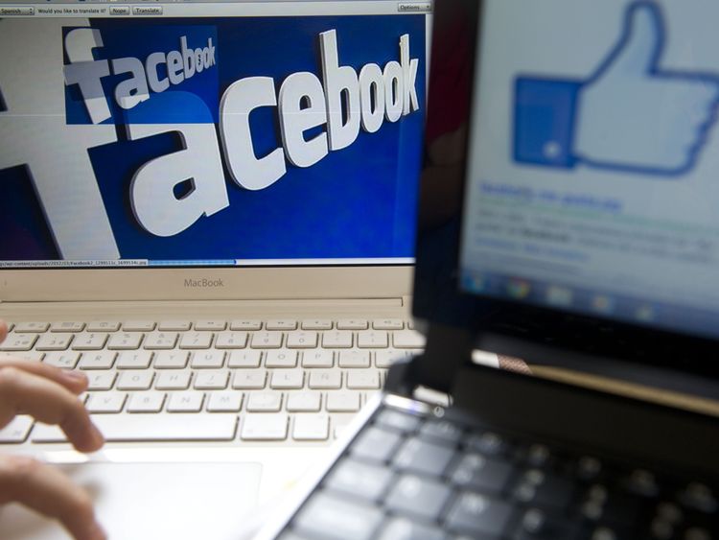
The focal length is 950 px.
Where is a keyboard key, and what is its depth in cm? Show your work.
Position in the image: (165, 427)
Edges: (98, 427), (236, 427)
Size in pixels = 236 - 98 = 138 px
Physical size ≈ 6.3 cm
Depth = focal length * physical size / size in pixels = 950 * 6.3 / 138 = 43.4 cm
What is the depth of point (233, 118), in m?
0.49
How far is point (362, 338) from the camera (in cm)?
49.3
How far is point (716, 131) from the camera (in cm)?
31.3
